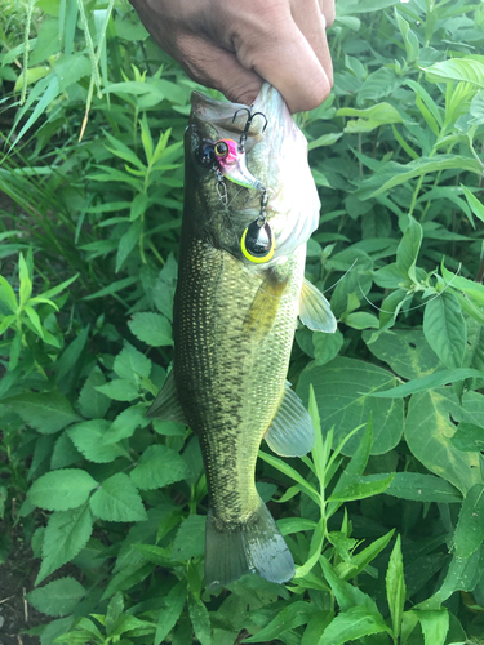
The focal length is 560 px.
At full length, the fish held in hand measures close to 278 mm.
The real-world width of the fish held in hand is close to 90 mm.
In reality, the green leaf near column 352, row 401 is 60 mm wide.
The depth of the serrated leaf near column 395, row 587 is 290 mm.
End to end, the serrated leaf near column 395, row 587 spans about 53 mm.
